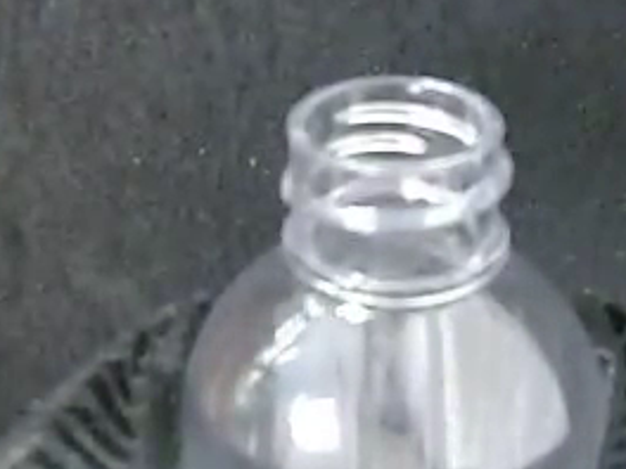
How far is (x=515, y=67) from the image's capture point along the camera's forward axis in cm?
17.5

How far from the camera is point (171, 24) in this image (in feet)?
0.596

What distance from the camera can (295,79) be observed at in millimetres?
180

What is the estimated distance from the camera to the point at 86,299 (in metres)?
0.187

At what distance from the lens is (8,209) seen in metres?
0.188

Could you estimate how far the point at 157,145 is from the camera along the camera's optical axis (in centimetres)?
18.4

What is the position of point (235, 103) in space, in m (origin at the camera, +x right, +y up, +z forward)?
(-0.013, 0.022, 0.181)

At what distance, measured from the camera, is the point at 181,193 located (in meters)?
0.184

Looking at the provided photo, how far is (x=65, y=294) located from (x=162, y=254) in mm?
18

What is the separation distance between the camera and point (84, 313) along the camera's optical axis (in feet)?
0.615

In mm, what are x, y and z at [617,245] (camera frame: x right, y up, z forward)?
(50, -2, 175)

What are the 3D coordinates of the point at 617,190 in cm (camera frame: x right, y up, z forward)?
(5.0, 0.7, 17.4)

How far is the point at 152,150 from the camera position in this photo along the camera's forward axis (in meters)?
0.184
